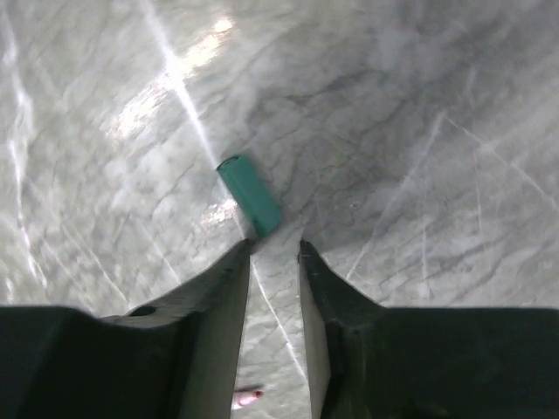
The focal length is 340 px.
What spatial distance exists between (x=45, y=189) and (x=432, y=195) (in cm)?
15.8

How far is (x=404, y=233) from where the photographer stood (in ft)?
0.466

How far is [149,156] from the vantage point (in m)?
0.132

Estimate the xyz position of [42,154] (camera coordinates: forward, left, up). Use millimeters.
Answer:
(135, 97, 21)

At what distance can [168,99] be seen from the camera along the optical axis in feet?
0.392

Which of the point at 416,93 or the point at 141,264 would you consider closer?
the point at 416,93

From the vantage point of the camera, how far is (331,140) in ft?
0.403

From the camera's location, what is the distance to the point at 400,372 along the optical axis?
0.031 metres

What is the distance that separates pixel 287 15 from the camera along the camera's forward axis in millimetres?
103

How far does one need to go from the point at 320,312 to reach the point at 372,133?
0.071m

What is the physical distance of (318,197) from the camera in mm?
136

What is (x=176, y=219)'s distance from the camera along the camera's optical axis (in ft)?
0.482

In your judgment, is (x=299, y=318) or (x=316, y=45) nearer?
(x=316, y=45)

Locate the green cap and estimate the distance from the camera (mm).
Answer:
(249, 194), 133 mm

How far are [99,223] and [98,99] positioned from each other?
0.057 meters

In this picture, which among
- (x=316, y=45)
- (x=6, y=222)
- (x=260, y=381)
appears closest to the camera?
(x=316, y=45)

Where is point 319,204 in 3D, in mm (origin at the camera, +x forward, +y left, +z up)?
(138, -13, 1)
